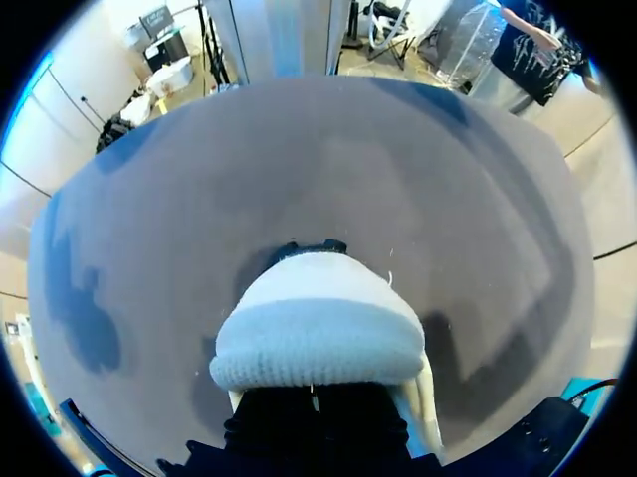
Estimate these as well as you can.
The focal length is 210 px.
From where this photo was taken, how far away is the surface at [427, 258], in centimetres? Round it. 15 centimetres
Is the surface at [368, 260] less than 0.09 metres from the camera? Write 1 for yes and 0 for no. 0
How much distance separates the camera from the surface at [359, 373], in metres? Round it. 0.06 metres
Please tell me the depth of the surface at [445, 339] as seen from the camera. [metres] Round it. 0.14 metres
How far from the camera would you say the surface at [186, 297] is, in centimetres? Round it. 14 centimetres
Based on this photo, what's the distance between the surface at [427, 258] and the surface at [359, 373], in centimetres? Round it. 12 centimetres
